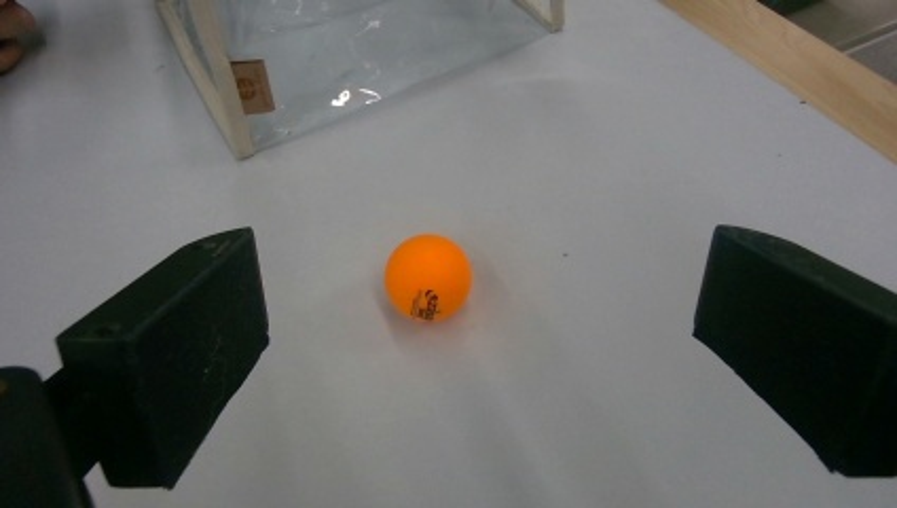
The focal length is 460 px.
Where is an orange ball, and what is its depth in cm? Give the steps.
Pixel: (428, 280)
Opposite edges: (386, 278), (470, 278)
Apparent size = 470 - 386 = 84 px
Real size ≈ 3.8 cm
Depth = focal length × real size / apparent size = 460 × 3.8 / 84 = 20.8 cm
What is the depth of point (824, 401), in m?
0.068
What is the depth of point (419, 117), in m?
0.296
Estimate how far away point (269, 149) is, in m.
0.285
